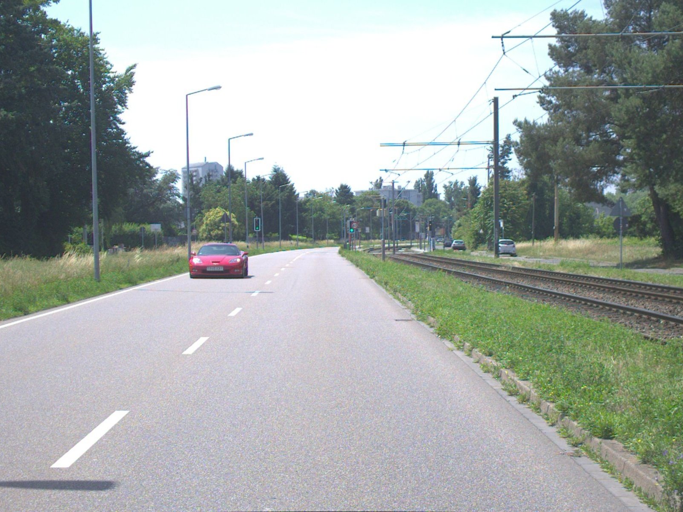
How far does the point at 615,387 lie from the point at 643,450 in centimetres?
275

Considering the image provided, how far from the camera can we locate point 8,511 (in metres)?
8.15

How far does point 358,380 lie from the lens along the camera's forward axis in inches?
610

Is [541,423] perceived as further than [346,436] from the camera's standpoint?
Yes

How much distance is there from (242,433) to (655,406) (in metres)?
3.14

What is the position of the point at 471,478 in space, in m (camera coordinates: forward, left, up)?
(9.29, -0.83, -1.40)

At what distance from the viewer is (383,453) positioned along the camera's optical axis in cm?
1030

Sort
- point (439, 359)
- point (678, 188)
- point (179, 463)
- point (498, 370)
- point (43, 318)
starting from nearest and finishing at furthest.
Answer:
point (179, 463), point (498, 370), point (439, 359), point (43, 318), point (678, 188)

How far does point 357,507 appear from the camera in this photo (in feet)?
27.2

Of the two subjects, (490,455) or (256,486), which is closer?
(256,486)

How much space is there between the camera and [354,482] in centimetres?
909

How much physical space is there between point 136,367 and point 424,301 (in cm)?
1393

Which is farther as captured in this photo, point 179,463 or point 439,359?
point 439,359

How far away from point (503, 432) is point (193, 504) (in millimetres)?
3711

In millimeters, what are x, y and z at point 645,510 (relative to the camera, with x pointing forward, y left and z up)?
(8250, -1713, -1422)

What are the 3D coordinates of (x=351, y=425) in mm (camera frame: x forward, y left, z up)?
(11823, -83, -1361)

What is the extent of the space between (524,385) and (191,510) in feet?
20.9

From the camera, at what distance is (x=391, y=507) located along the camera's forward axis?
826 centimetres

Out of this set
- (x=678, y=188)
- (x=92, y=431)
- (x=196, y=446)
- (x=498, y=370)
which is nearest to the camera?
(x=196, y=446)

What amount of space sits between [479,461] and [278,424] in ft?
7.39

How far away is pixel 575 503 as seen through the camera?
848cm

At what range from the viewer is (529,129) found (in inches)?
3134

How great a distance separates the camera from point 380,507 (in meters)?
8.29
